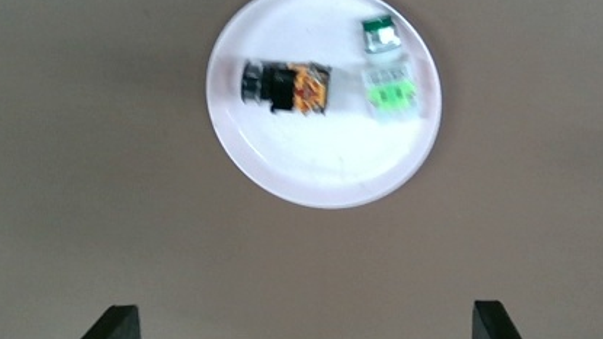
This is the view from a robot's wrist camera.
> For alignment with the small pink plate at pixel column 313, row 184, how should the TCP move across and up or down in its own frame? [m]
left 0.018 m / down 0.035 m
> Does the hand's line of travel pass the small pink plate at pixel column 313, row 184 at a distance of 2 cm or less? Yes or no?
no
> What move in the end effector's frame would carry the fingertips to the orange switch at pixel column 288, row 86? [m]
left 0.034 m / up 0.051 m / forward 0.272 m
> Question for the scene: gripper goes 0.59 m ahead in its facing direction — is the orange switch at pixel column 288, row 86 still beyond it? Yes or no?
no
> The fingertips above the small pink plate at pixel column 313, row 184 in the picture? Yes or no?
no
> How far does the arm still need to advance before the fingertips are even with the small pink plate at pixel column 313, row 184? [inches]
approx. 12.5 in
